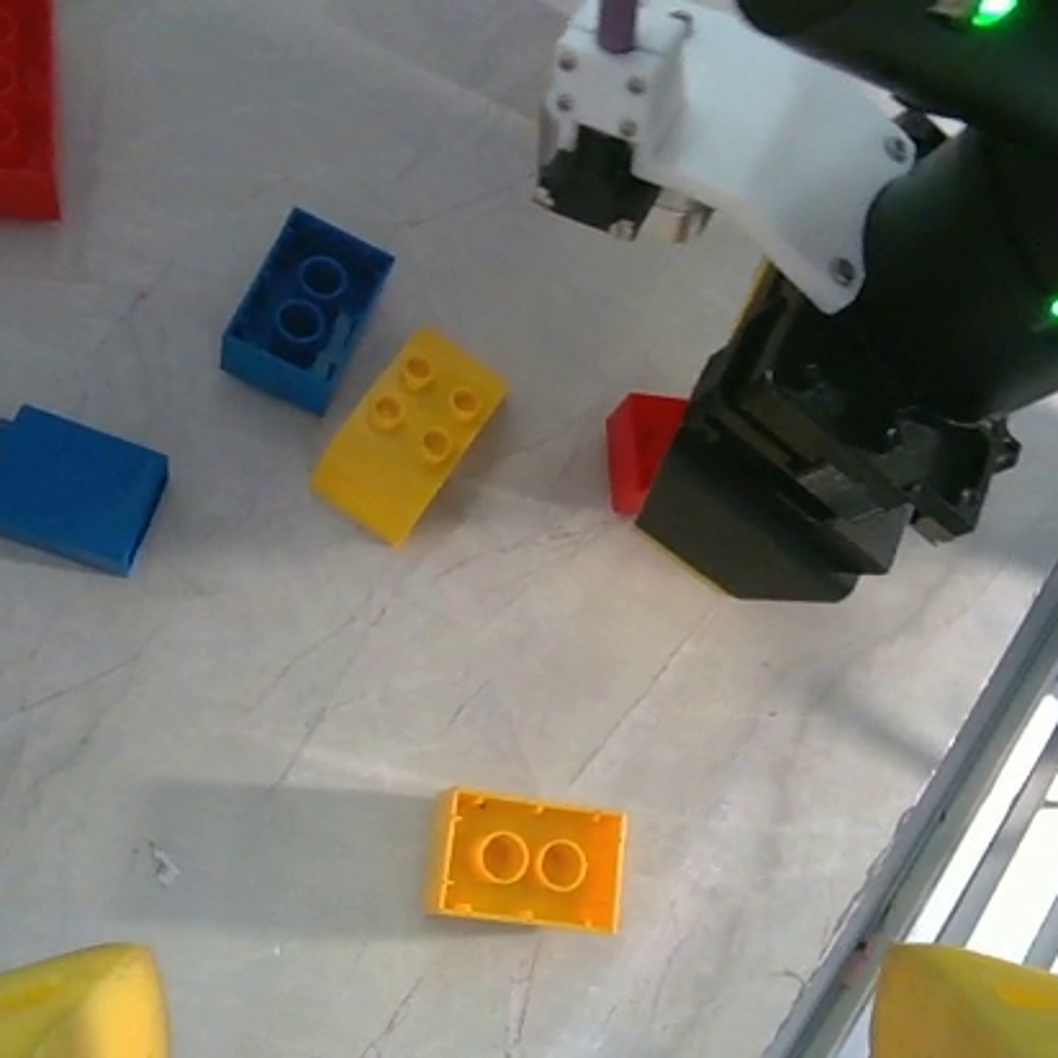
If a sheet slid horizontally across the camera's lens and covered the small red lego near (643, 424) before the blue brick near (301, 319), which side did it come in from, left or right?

right

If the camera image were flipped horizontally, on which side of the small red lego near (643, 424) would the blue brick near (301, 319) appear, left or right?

right

